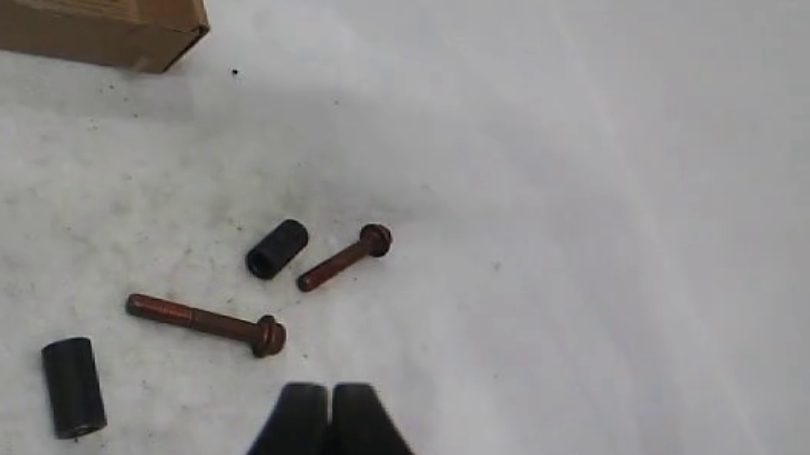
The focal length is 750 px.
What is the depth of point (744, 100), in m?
0.680
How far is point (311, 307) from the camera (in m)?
0.395
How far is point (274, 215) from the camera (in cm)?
40.7
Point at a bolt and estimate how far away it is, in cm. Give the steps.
Position in the image: (264, 336)
Edges: (127, 313), (284, 339)
Size in pixels = √((284 - 127)² + (339 - 313)²) = 159 px
True size ≈ 7.4 cm
Depth = focal length · true size / size in pixels = 750 · 7.4 / 159 = 34.9 cm
